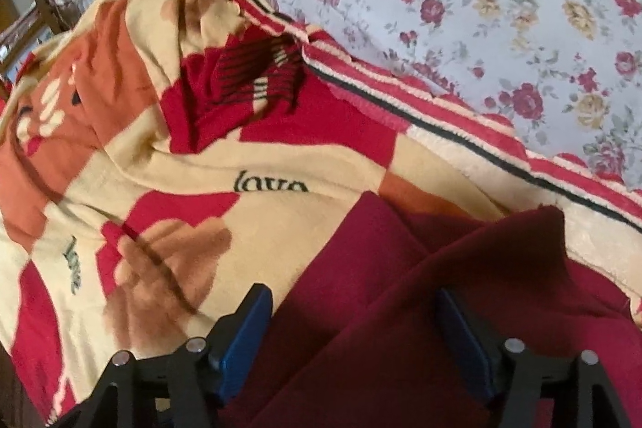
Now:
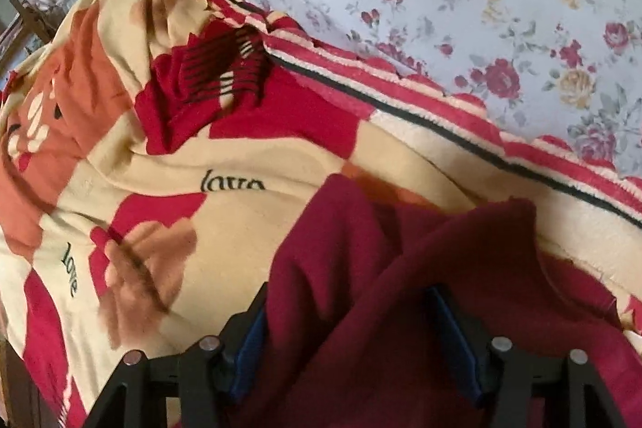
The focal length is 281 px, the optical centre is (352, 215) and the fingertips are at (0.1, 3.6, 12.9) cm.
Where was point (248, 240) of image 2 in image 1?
[289, 240]
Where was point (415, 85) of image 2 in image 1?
[448, 105]
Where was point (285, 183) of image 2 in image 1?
[328, 186]
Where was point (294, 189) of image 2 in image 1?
[338, 192]
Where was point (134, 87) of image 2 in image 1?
[162, 83]
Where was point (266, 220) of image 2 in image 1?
[309, 222]
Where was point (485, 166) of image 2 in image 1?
[512, 180]
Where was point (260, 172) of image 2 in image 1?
[300, 175]
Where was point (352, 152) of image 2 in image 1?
[390, 163]
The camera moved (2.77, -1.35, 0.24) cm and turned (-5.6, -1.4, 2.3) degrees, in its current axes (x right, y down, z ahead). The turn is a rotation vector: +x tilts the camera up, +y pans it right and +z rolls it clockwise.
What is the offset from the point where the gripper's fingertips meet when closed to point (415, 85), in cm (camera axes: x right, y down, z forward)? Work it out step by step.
Match in image 1: (448, 105)
Lens distortion: too large to triangulate
Depth ≈ 17.2 cm
Right of the camera ≈ 4.3 cm
Down from the camera ≈ -8.7 cm
From the fingertips = (right, down, depth) - fingertips = (4.3, -8.7, 17.2) - (0.1, 3.6, 12.9) = (4.2, -12.3, 4.3) cm
Between the fingers? no
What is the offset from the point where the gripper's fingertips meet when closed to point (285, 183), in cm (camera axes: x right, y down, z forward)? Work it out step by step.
Match in image 1: (328, 186)
Lens distortion: small
With the camera's turn undone = (328, 186) rotated by (5.6, 1.4, -2.3) degrees = (333, 159)
Shift in x = 333 - 285 = 48 px
Pixels from centre = 333 - 352 = -19 px
Depth = (focal length · move right - pixels from centre · move ahead) / shift = (281 · 2.77 - (-19) · 0.24) / 48 = (778.37 - (-4.56)) / 48 = 782.93 / 48 = 16.3 cm
Right of the camera = (x - centre x) · depth / focal length = (285 - 352) · 16.3 / 281 = -3.9 cm
Down from the camera = (y - centre y) · depth / focal length = (183 - 215) · 16.3 / 281 = -1.9 cm
From the fingertips = (right, down, depth) - fingertips = (-3.9, -1.9, 16.3) - (0.1, 3.6, 12.9) = (-4.0, -5.5, 3.4) cm
Between the fingers? no
